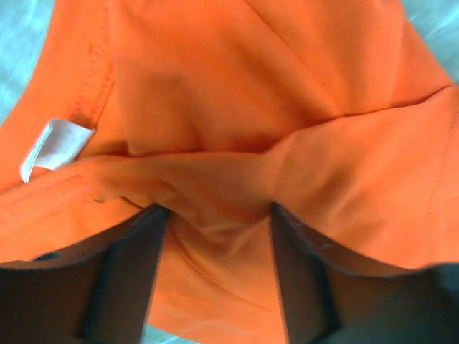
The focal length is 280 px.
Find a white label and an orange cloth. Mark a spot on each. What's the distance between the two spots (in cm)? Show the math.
White label: pixel (62, 139), depth: about 12.4 cm
Orange cloth: pixel (228, 107), depth: about 12.6 cm
Offset across the image: about 7.5 cm
Depth offset = 12.6 - 12.4 = 0.2 cm
Total distance = sqrt(offset across the image^2 + depth offset^2) = sqrt(7.5^2 + 0.2^2) = 7.5 cm
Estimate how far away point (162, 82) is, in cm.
11.8
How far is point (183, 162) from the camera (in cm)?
13.2
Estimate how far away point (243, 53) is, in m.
0.117
